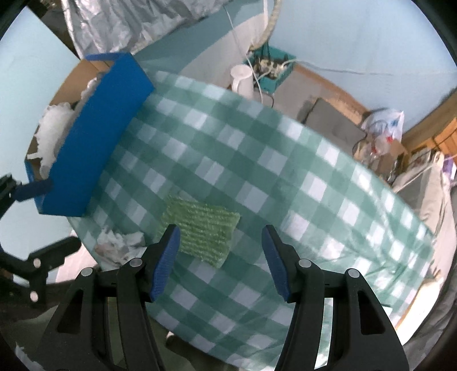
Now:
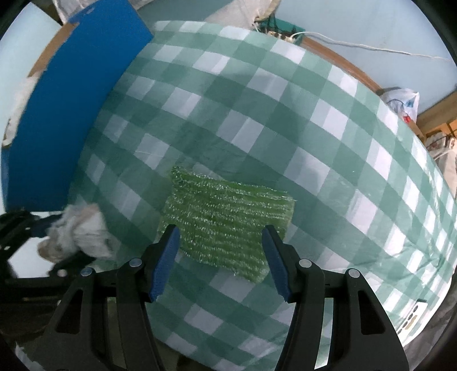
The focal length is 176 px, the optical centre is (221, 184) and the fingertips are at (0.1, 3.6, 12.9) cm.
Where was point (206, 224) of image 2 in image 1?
[185, 227]
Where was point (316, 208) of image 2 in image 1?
[257, 221]
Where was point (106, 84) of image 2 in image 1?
[120, 126]
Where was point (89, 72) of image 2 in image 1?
[109, 117]
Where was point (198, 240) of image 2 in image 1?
[181, 238]
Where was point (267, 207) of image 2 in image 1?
[221, 219]
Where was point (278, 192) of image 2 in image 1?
[229, 210]
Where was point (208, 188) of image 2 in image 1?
[187, 206]
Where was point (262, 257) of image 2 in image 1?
[218, 250]
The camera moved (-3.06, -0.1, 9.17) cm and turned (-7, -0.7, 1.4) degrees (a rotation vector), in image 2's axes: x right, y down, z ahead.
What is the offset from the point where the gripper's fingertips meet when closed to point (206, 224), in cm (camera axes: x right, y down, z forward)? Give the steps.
Match in image 1: (185, 227)
Lens distortion: too large to triangulate
Estimated depth ≈ 13.5 cm
Right of the camera = (x - centre x) × depth / focal length = (206 - 221) × 13.5 / 176 = -1.2 cm
Down from the camera = (y - centre y) × depth / focal length = (224 - 184) × 13.5 / 176 = 3.1 cm
Offset = (right, down, depth) - fingertips = (-1.2, 3.1, 13.5) - (0.1, 3.6, 12.9) = (-1.3, -0.5, 0.6) cm
Between the fingers? maybe
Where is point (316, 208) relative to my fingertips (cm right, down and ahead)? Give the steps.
Match in image 1: (257, 221)
Lens distortion: too large to triangulate
Estimated depth ≈ 13.2 cm
Right of the camera ≈ 8.1 cm
Down from the camera ≈ 2.0 cm
Offset = (right, down, depth) - fingertips = (8.1, 2.0, 13.2) - (0.1, 3.6, 12.9) = (8.0, -1.6, 0.3) cm
Between the fingers? no
